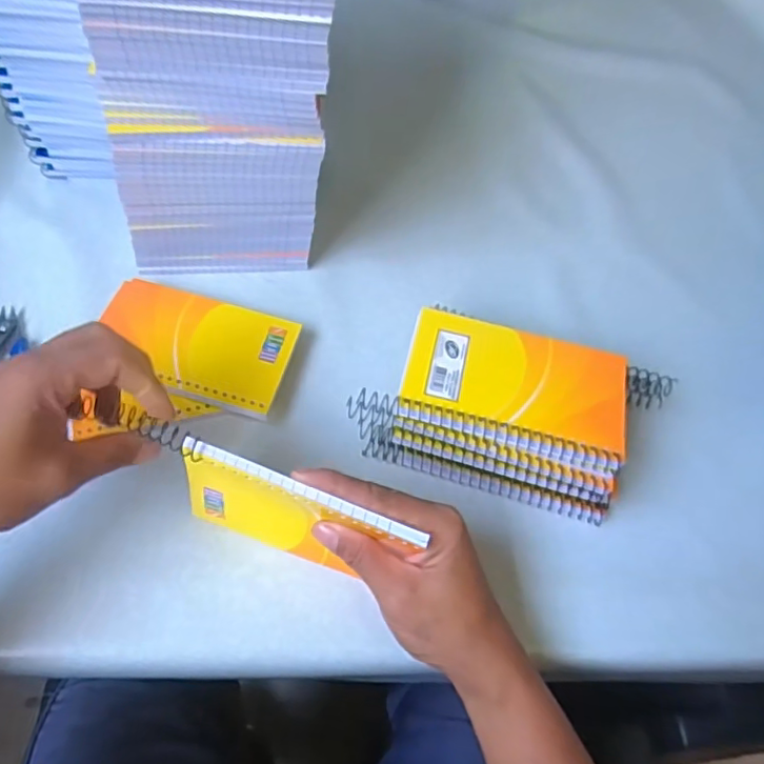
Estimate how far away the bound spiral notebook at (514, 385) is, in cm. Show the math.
Edges: (409, 350), (627, 412)
True size ≈ 13.7 cm
Size in the image = sqrt((627 - 409)^2 + (412 - 350)^2) = 227 px
Focal length ≈ 610 px
Depth = focal length * true size / size in the image = 610 * 13.7 / 227 = 36.8 cm
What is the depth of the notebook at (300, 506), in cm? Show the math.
Edges: (180, 447), (426, 549)
True size ≈ 14.3 cm
Size in the image = sqrt((426 - 180)^2 + (549 - 447)^2) = 266 px
Depth = focal length * true size / size in the image = 610 * 14.3 / 266 = 32.8 cm
